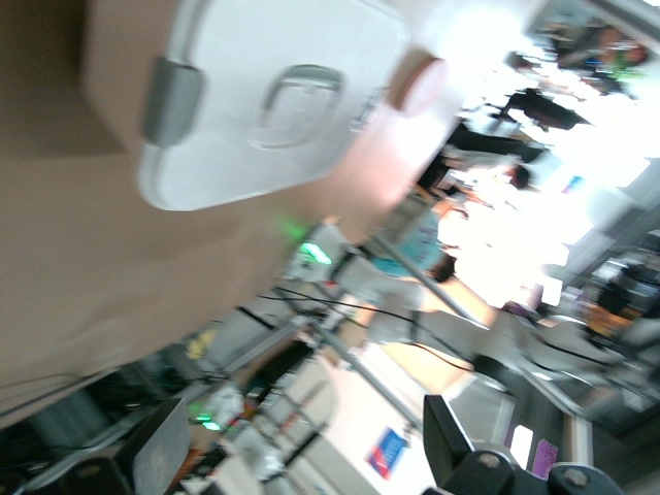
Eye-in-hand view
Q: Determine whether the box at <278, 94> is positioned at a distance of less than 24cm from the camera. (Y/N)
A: N.
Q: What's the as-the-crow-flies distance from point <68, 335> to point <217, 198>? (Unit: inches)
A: The distance is about 17.2in.
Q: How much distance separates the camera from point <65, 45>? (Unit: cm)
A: Estimated at 35.6cm.
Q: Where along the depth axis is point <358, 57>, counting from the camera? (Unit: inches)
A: Roughly 16.8in.
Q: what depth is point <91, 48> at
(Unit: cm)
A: That's 34.9cm.
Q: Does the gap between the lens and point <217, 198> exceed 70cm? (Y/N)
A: N.
